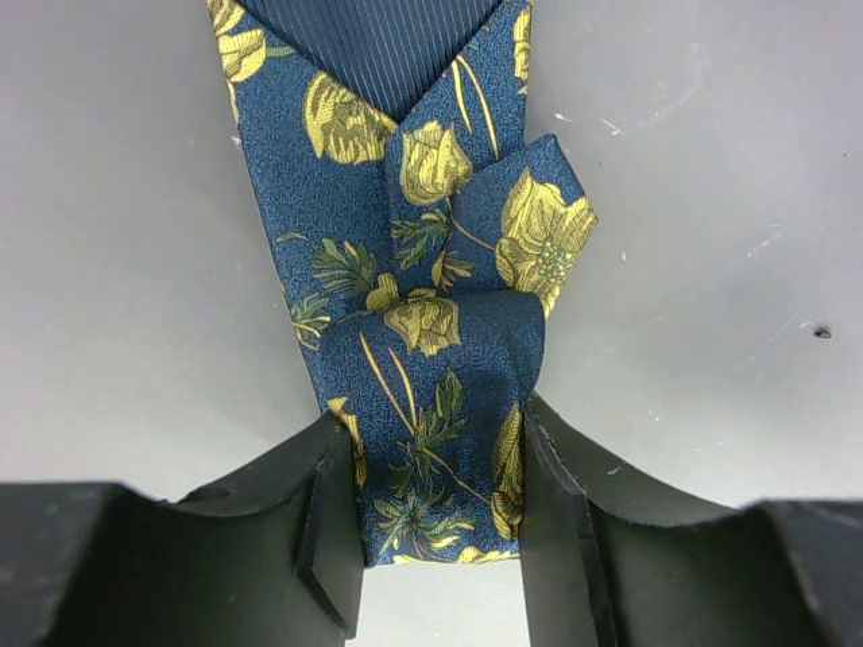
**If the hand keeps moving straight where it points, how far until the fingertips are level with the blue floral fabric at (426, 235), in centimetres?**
Something like 2.0 cm.

